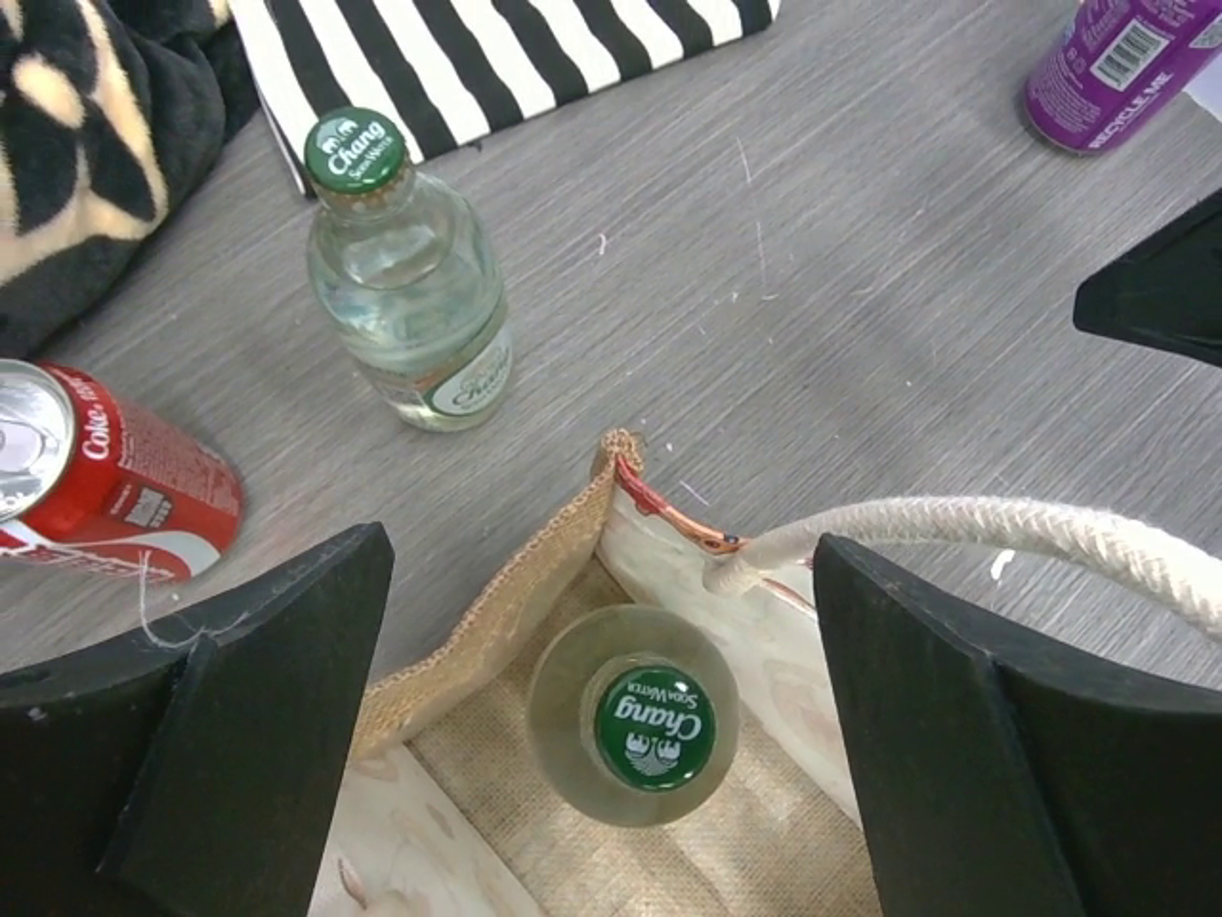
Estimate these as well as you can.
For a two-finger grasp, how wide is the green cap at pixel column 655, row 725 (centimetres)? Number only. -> 2.6
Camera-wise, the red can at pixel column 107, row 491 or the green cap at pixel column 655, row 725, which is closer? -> green cap
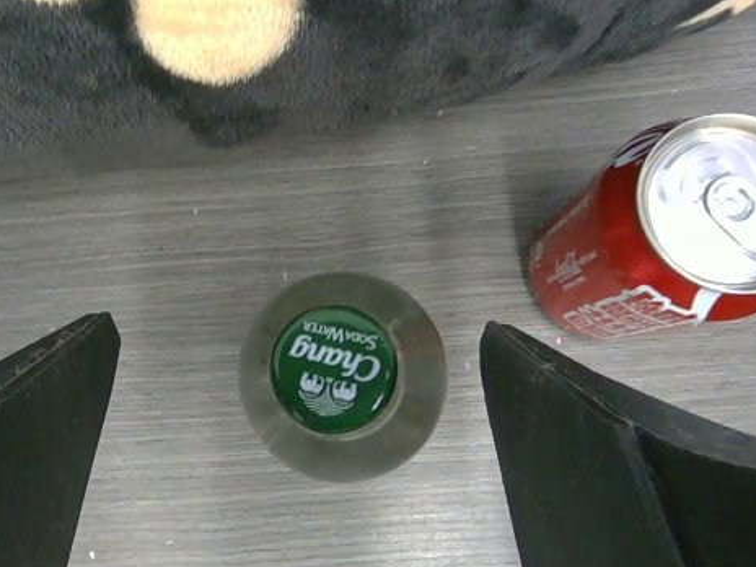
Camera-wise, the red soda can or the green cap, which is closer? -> green cap
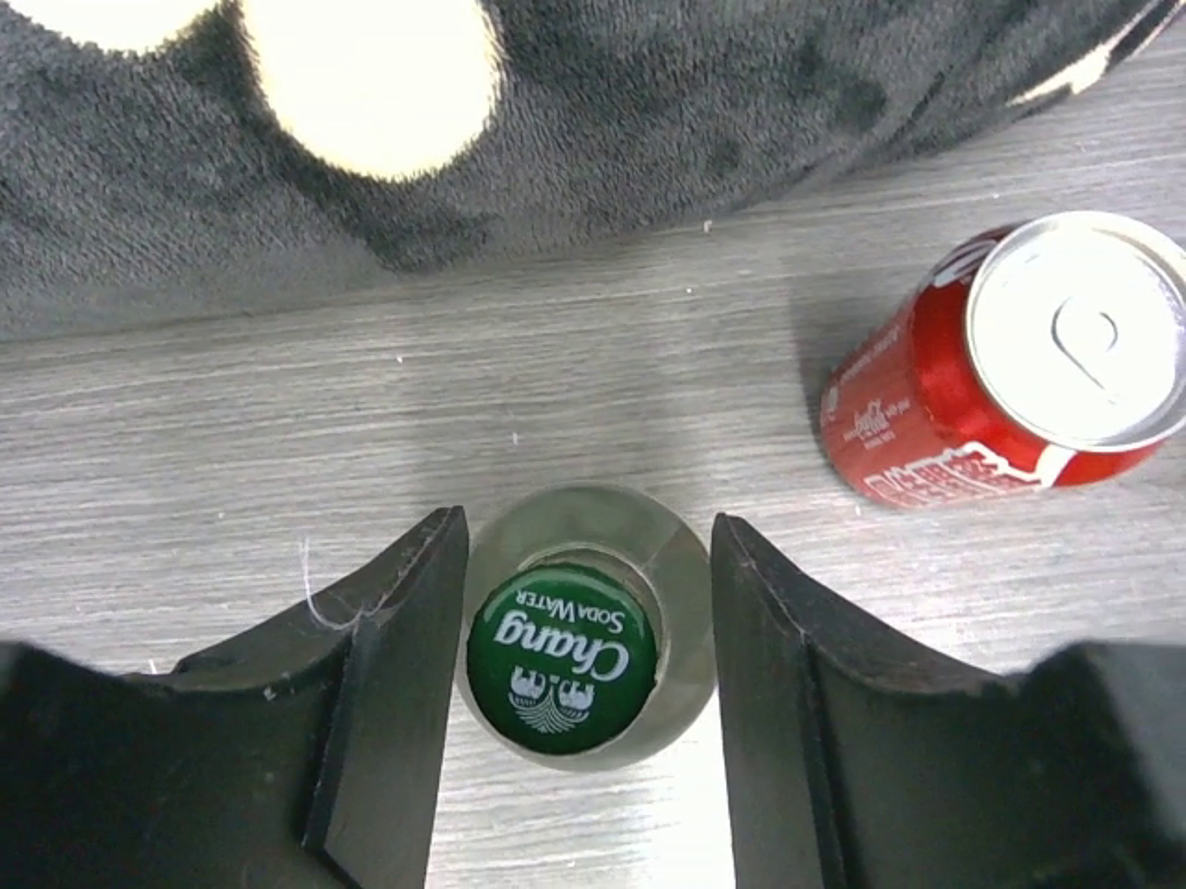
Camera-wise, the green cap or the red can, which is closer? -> green cap
